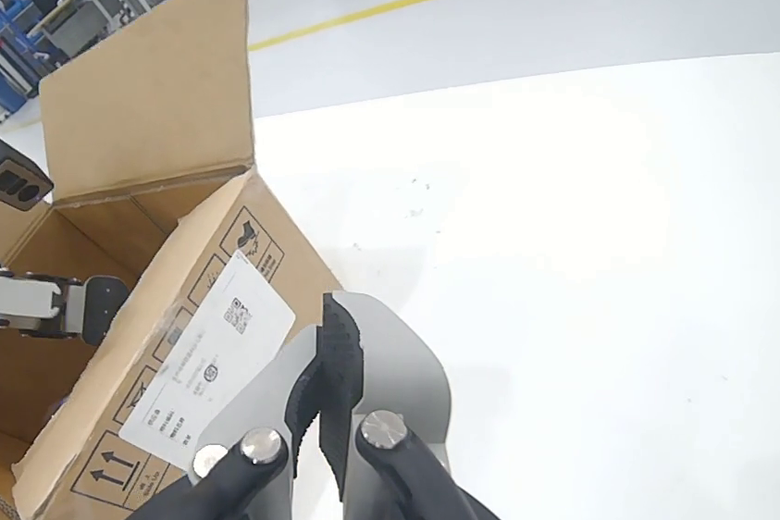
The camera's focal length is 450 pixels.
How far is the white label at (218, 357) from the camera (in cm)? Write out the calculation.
True span ≈ 11.4 cm
Endpoints: (154, 454), (268, 283)
Span in pixels = √((268 - 154)² + (454 - 283)²) = 206 px
Distance = focal length × true span / span in pixels = 450 × 11.4 / 206 = 24.9 cm
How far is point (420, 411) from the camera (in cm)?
9.0
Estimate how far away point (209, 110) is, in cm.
29.8
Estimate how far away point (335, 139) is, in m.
0.553
